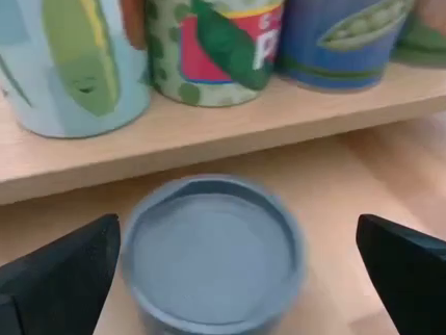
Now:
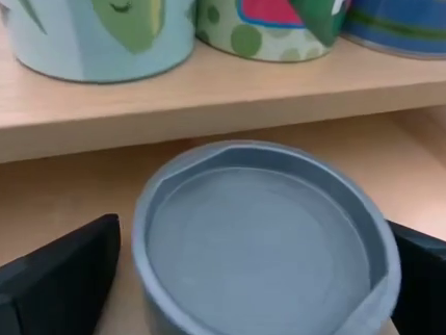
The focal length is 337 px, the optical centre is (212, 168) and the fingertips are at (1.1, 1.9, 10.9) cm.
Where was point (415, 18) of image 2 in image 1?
[329, 64]
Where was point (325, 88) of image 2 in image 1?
[257, 128]
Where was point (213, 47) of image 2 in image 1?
[167, 97]
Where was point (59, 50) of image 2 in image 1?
[45, 119]
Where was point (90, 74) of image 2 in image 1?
[70, 133]
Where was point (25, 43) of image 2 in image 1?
[21, 114]
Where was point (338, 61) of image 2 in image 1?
[268, 102]
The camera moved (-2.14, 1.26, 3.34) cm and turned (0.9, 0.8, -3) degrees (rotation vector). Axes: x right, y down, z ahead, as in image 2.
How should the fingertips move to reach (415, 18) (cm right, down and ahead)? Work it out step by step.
Same point in image 1: (329, 64)
Lens distortion: small
Corrected for the turn = (329, 64) rotated by (-0.9, -0.8, 3) degrees = (328, 76)
Disparity in x = 328 - 415 = -87 px
Pixels from centre = 328 - 212 = 116 px
Depth = (focal length · move right - pixels from centre · move ahead) / disparity = (337 · (-2.14) - 116 · 3.34) / (-87) = (-721.18 - 387.44) / (-87) = -1108.62 / (-87) = 12.7 cm
Right of the camera = (x - centre x) · depth / focal length = (415 - 212) · 12.7 / 337 = 7.7 cm
Down from the camera = (y - centre y) · depth / focal length = (18 - 168) · 12.7 / 337 = -5.7 cm
From the fingertips = (right, down, depth) - fingertips = (7.7, -5.7, 12.7) - (1.1, 1.9, 10.9) = (6.6, -7.6, 1.8) cm
Between the fingers? no
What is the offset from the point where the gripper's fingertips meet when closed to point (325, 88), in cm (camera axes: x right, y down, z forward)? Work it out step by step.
Same point in image 1: (257, 128)
Lens distortion: small
Corrected for the turn = (257, 128) rotated by (-0.9, -0.8, 3) degrees = (254, 136)
Disparity in x = 254 - 325 = -71 px
Pixels from centre = 254 - 212 = 42 px
Depth = (focal length · move right - pixels from centre · move ahead) / disparity = (337 · (-2.14) - 42 · 3.34) / (-71) = (-721.18 - 140.28) / (-71) = -861.46 / (-71) = 12.1 cm
Right of the camera = (x - centre x) · depth / focal length = (325 - 212) · 12.1 / 337 = 4.1 cm
Down from the camera = (y - centre y) · depth / focal length = (88 - 168) · 12.1 / 337 = -2.9 cm
From the fingertips = (right, down, depth) - fingertips = (4.1, -2.9, 12.1) - (1.1, 1.9, 10.9) = (3.0, -4.8, 1.2) cm
Between the fingers? no
